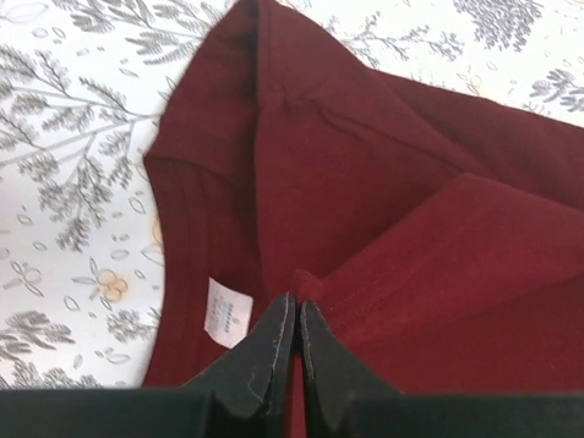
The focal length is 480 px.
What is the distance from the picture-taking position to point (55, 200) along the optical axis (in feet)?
0.82

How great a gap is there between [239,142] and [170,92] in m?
0.04

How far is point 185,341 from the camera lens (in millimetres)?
261

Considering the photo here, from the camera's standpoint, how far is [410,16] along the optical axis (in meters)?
0.28

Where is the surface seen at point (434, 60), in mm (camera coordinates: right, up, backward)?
(84, 93, -288)

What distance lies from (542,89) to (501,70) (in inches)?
1.24

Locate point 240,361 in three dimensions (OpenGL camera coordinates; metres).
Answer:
(-0.010, -0.028, -0.091)

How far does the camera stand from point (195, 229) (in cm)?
26.1

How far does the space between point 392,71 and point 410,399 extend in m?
0.27

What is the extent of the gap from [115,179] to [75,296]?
6.6 centimetres

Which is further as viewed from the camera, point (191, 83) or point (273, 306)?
point (191, 83)

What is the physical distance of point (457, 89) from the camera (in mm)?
291

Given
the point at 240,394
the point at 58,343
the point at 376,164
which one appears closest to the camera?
the point at 240,394

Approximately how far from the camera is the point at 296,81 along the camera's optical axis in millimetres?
225

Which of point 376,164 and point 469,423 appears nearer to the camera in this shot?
point 469,423

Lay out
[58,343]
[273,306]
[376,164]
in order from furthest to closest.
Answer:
[58,343], [376,164], [273,306]

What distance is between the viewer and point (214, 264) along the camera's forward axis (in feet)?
0.86

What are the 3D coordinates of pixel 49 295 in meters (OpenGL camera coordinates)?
(-0.127, -0.040, -0.250)

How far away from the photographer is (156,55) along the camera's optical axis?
0.846ft

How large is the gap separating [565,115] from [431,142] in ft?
0.43

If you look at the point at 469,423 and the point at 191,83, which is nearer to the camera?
the point at 469,423

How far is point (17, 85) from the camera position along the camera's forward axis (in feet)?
0.81

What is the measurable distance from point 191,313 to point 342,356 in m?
0.18
